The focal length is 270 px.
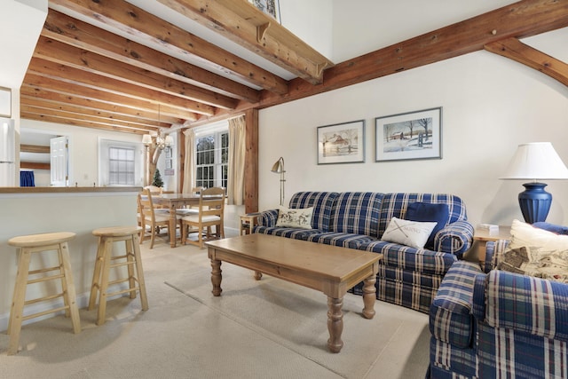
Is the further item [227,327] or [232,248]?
[232,248]

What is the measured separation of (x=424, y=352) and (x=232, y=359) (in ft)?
3.83

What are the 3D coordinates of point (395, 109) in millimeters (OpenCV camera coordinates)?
(1364, -978, 3264)

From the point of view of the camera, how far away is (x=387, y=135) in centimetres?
331

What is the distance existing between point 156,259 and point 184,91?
261 centimetres

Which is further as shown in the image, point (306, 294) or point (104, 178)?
point (104, 178)

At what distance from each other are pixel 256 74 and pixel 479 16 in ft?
8.42

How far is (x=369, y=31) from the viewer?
11.1 feet

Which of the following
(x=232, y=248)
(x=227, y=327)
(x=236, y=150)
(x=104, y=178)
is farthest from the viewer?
(x=104, y=178)

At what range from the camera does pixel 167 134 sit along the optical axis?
7070 mm

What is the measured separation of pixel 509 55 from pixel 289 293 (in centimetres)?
306

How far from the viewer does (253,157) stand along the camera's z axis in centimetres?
484

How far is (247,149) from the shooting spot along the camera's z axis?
4.93 metres

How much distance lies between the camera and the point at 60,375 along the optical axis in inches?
56.0

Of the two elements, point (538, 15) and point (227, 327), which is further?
point (538, 15)

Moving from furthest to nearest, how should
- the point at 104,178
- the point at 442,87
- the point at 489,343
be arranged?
the point at 104,178 > the point at 442,87 > the point at 489,343

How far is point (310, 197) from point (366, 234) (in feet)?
3.23

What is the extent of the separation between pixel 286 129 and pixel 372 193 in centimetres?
188

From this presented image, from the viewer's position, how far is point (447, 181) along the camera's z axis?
9.62ft

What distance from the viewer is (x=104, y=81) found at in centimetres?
399

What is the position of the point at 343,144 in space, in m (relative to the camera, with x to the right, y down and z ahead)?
(0.84, -0.63, 3.72)

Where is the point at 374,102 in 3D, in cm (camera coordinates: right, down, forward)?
(117, -112, 343)

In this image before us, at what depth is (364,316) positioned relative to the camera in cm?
207
